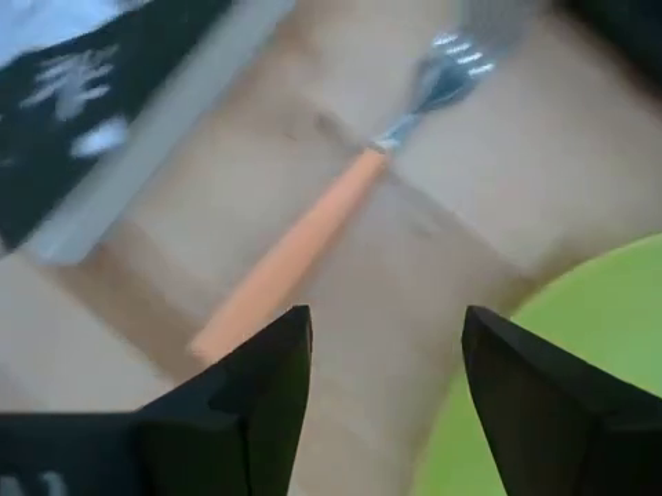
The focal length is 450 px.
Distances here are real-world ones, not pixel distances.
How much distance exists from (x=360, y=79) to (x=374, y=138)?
0.091 ft

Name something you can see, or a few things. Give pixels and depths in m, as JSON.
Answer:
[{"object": "fork", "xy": [315, 228], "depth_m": 0.195}, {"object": "plate", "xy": [617, 345], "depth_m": 0.192}]

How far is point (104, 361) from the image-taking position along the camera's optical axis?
208mm

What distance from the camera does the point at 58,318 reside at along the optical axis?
0.209 metres

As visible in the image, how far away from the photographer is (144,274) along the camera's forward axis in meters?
0.207

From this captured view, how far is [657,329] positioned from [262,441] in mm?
200

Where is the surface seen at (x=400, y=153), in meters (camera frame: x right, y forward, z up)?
(0.032, 0.200, 0.043)

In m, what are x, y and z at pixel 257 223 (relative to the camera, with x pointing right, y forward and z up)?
(-0.033, 0.204, 0.011)

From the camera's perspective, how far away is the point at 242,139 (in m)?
0.204

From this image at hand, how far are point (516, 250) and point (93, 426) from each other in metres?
0.193

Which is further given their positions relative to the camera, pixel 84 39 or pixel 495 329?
pixel 84 39

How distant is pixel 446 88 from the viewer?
197mm

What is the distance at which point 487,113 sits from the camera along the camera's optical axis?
0.649ft

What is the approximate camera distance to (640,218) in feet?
0.639

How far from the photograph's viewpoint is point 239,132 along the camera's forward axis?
204 mm

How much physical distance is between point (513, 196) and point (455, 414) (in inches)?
3.90

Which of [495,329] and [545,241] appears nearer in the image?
[495,329]
